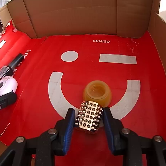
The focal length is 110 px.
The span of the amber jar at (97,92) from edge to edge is three centimetres.
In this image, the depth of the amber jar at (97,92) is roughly thirteen centimetres.
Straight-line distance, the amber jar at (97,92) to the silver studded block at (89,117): three centimetres.
